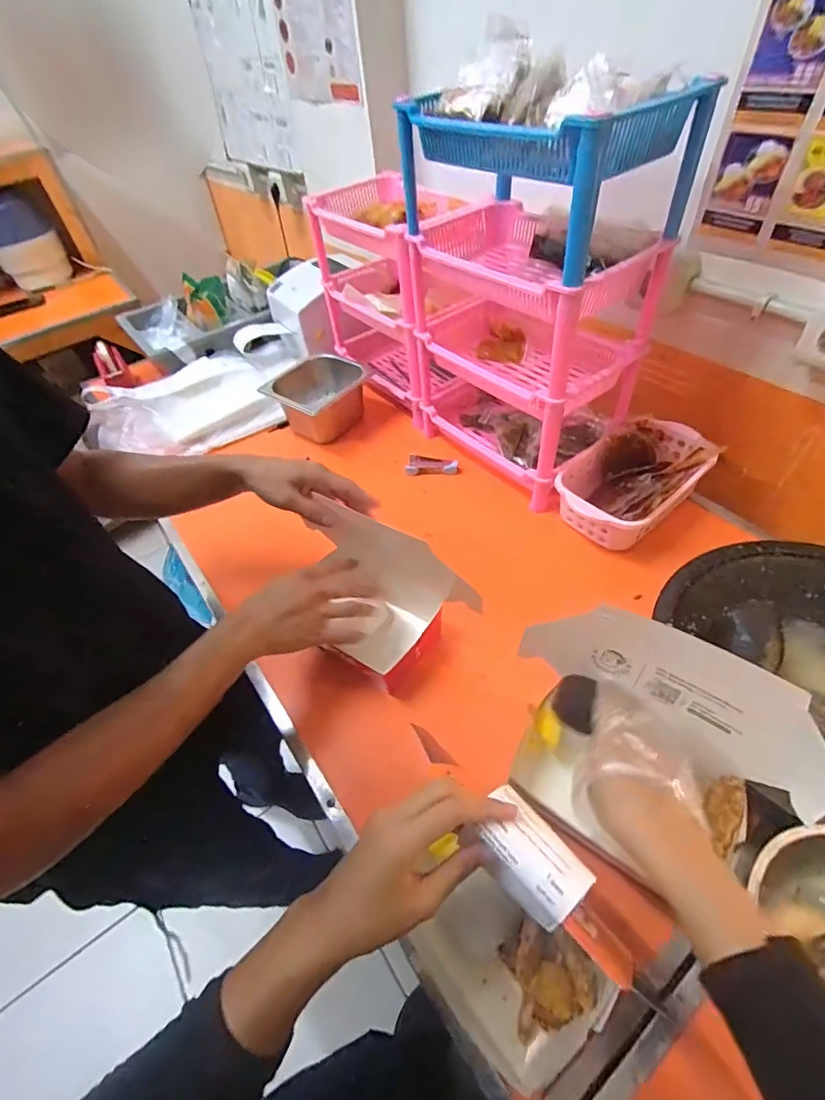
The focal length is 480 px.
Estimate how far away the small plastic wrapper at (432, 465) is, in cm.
84.9
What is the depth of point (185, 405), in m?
0.963
